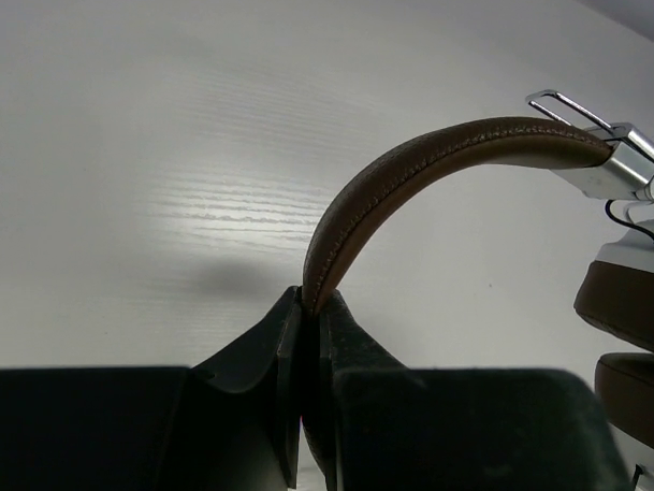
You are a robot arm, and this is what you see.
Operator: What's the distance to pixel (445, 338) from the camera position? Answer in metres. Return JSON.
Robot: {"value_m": 0.342}
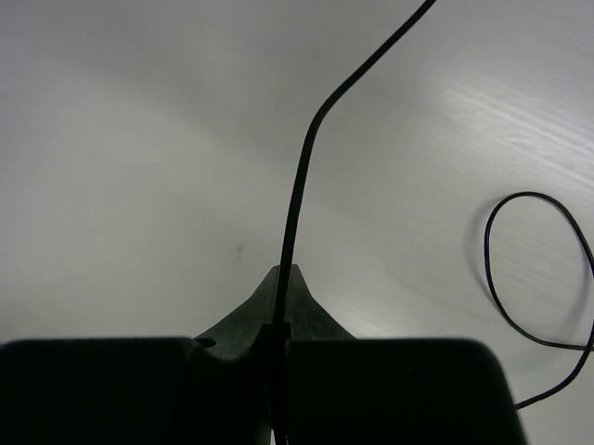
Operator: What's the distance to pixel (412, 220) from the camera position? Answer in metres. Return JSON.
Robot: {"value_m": 0.231}
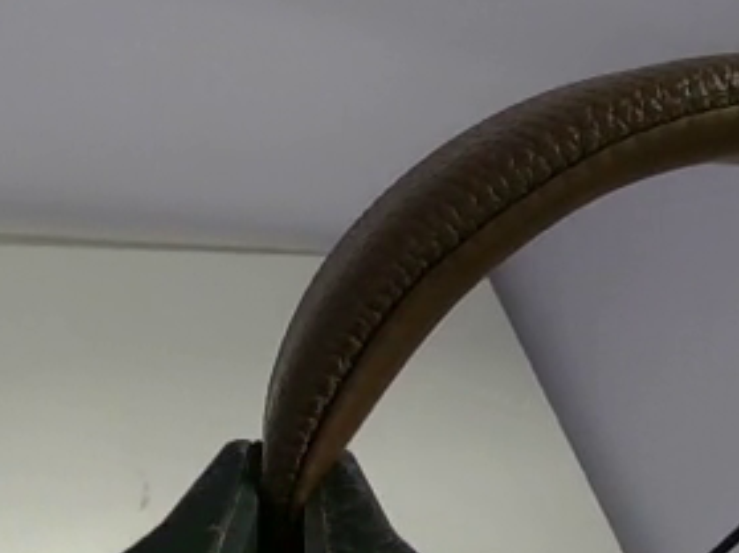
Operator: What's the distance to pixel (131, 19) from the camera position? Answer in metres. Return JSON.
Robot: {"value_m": 0.576}
